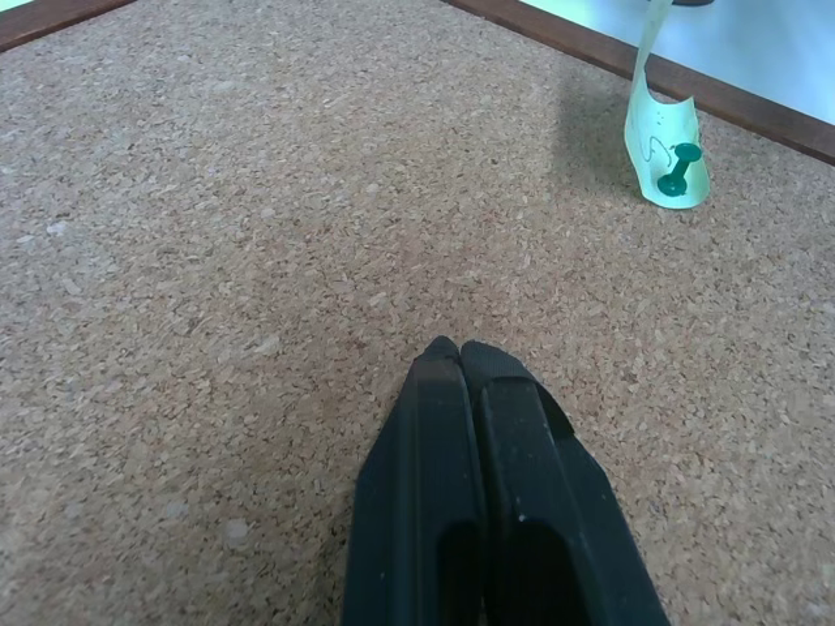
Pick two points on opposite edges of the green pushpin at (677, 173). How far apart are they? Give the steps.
Physical size: about 1.4 cm
Opposite edges: (668, 194), (690, 144)
Apparent size = sqrt((690 - 668)^2 + (194 - 144)^2) = 55 px
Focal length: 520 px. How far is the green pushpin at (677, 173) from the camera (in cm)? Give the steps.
Depth = focal length * physical size / apparent size = 520 * 1.4 / 55 = 13.2 cm
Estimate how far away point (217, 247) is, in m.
0.119
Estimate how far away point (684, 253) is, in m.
0.130
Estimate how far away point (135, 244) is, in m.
0.118
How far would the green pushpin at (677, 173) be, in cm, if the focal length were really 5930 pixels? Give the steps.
Depth = focal length * physical size / apparent size = 5930 * 1.4 / 55 = 150.9 cm
